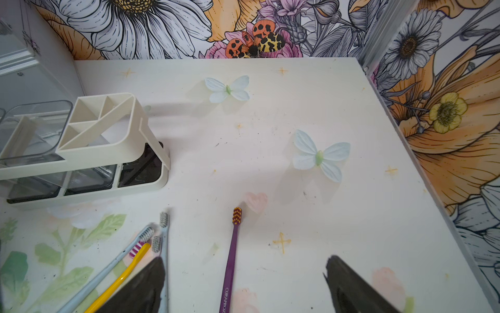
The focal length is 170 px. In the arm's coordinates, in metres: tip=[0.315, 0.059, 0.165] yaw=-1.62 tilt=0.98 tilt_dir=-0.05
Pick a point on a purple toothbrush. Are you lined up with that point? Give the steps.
Purple toothbrush: at (232, 257)
Spot straight below the gripper: (246, 267)
Offset right in the image ≈ -0.020 m
Offset up in the image ≈ 0.010 m
Image right, in the arm's axes = (cos(yaw), sin(yaw)) = (cos(-1.62), sin(-1.62)) = (-0.049, -0.999)
Image up, in the arm's axes = (-sin(yaw), cos(yaw)) = (0.999, -0.049)
Move = offset right × image right + offset up × image up = -0.020 × (-0.049, -0.999) + 0.010 × (0.999, -0.049) = (0.011, 0.019) m
New position = tip + move = (0.315, 0.059) + (0.011, 0.019) = (0.326, 0.078) m
Length of the move = √(0.011² + 0.019²) = 0.022 m
Lined up (within 0.02 m)? 0.022 ≥ 0.02, so no
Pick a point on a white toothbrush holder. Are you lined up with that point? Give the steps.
White toothbrush holder: at (107, 151)
Spot straight below the gripper: (246, 267)
Offset right in the image ≈ -0.155 m
Offset up in the image ≈ 0.102 m
Image right, in the arm's axes = (cos(yaw), sin(yaw)) = (cos(-1.62), sin(-1.62)) = (-0.049, -0.999)
Image up, in the arm's axes = (-sin(yaw), cos(yaw)) = (0.999, -0.049)
Move = offset right × image right + offset up × image up = -0.155 × (-0.049, -0.999) + 0.102 × (0.999, -0.049) = (0.109, 0.150) m
New position = tip + move = (0.315, 0.059) + (0.109, 0.150) = (0.424, 0.209) m
Length of the move = √(0.109² + 0.150²) = 0.185 m
Lined up (within 0.02 m)? 0.185 ≥ 0.02, so no
